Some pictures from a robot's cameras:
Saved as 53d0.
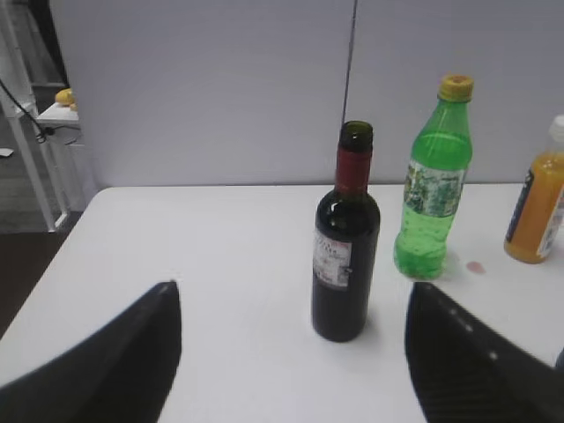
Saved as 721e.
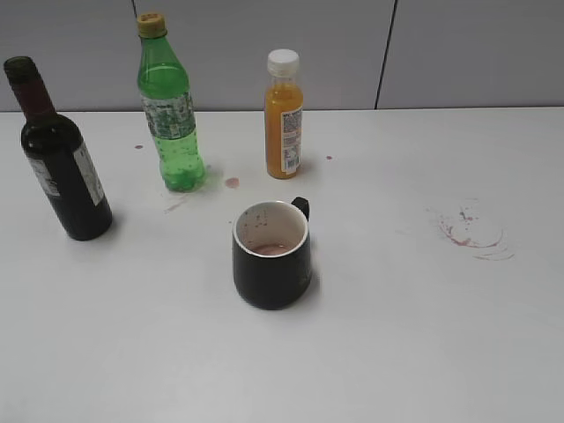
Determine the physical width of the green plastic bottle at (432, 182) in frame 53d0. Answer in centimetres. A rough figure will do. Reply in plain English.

I'd estimate 6 cm.

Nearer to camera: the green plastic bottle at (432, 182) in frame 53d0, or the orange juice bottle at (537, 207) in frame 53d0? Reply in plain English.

The nearer one is the green plastic bottle.

